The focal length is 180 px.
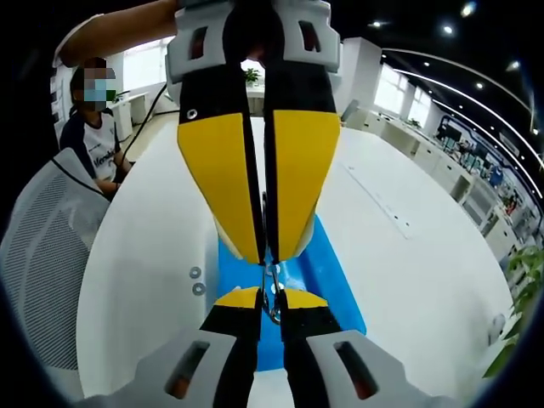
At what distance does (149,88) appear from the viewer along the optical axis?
8.970 feet

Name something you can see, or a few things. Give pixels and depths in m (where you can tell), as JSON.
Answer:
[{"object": "mesh office chair", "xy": [51, 256]}, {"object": "container", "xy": [328, 276], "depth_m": 0.182}, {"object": "seated person", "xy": [93, 128]}]

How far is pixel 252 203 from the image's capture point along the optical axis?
0.05m

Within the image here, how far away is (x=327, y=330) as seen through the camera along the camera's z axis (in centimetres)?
6.0

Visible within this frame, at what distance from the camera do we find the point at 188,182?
32.8cm

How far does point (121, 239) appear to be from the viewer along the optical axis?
202 millimetres

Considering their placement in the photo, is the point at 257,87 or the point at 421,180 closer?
the point at 421,180

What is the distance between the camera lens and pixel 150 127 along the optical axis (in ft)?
8.94

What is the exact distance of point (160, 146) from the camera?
0.45 meters

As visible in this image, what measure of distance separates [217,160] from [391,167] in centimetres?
69.8

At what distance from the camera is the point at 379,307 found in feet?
0.60

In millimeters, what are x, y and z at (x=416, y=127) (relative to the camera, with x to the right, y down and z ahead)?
(4075, -2324, 3513)

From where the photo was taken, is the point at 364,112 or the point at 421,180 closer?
the point at 421,180

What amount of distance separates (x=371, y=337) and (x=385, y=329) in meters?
0.03

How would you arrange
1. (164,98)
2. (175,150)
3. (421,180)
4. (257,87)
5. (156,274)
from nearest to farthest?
(156,274)
(175,150)
(421,180)
(257,87)
(164,98)

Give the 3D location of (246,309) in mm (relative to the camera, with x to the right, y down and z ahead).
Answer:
(-13, 49, 76)

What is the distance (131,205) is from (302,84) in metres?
0.35

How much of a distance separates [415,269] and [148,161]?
0.64 meters
